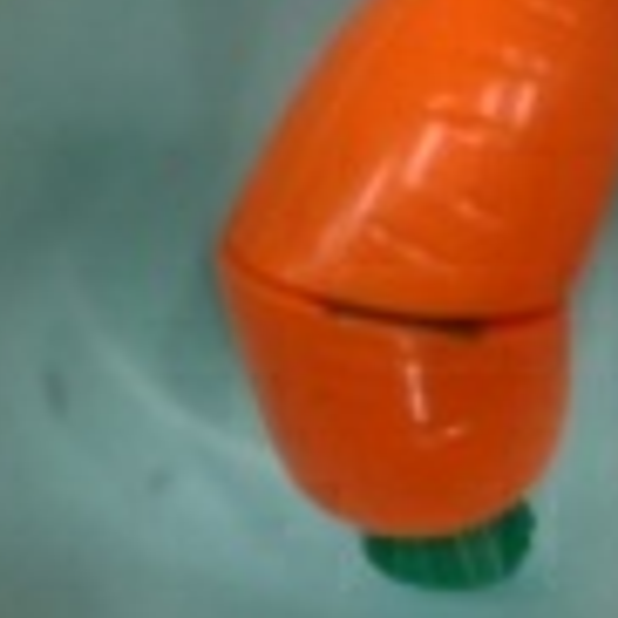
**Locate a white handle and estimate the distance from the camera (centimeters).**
No white handle in view, so I can't say.

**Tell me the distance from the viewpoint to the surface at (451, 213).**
9.1 centimeters

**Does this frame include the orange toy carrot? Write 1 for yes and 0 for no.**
1

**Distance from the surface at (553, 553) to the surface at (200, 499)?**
4.6 centimeters

